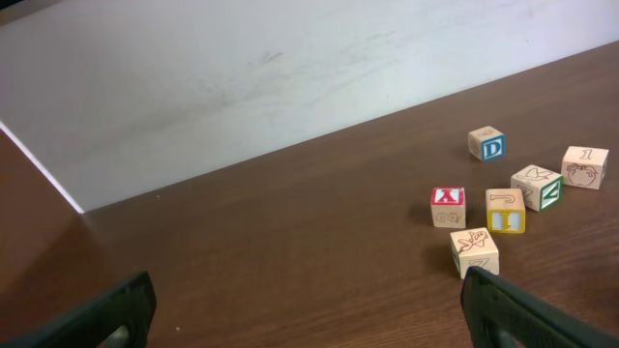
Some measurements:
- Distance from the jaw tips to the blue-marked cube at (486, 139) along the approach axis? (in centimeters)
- Around 29.4 centimeters.
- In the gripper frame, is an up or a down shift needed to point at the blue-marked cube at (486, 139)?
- Down.
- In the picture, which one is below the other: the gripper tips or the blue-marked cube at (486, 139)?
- The gripper tips.
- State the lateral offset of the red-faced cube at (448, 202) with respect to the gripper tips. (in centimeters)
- 13.8 centimeters to the right.
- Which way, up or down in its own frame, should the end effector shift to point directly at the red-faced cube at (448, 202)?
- Down.
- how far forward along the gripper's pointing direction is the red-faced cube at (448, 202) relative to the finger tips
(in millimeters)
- Around 199 millimeters.
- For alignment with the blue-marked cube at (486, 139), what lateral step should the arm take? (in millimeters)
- 217 millimeters to the right.
